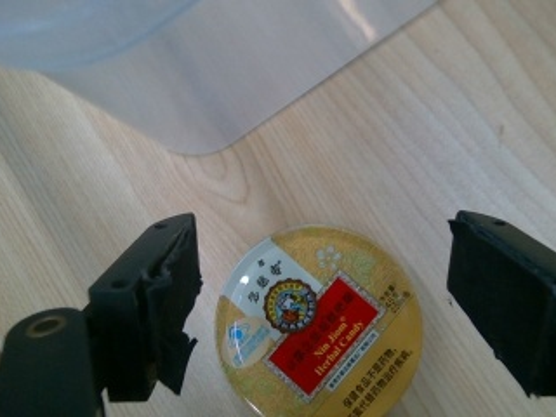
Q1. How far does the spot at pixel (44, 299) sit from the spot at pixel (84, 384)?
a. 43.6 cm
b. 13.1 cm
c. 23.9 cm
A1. b

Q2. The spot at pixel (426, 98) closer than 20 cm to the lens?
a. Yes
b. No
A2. a

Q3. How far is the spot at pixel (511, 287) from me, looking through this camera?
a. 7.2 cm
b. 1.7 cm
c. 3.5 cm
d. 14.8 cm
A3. a

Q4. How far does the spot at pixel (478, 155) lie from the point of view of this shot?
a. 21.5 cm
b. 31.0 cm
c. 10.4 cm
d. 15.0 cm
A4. d

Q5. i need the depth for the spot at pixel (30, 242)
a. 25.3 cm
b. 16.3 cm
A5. b

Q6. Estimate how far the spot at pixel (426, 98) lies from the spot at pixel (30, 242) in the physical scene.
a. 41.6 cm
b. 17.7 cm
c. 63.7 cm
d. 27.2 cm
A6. b

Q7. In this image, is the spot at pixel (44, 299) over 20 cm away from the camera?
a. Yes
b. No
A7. b

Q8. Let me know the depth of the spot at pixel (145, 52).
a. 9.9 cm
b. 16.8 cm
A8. b

